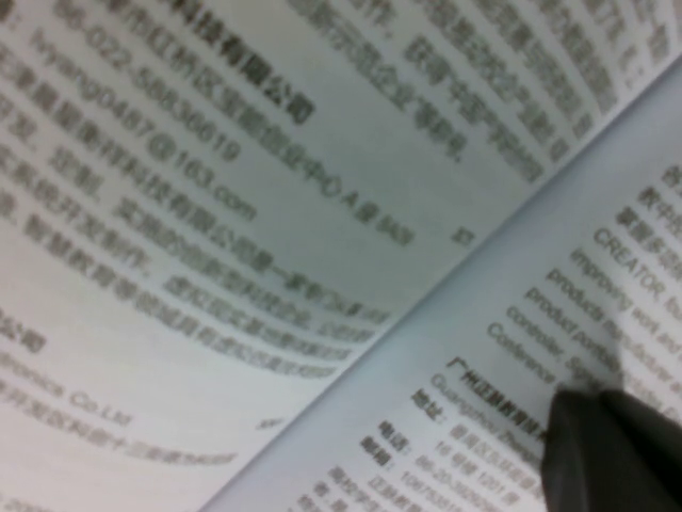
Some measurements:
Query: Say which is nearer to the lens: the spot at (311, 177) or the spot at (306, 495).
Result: the spot at (311, 177)
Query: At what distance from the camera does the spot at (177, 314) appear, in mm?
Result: 95 mm
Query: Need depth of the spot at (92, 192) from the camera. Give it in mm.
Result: 86 mm
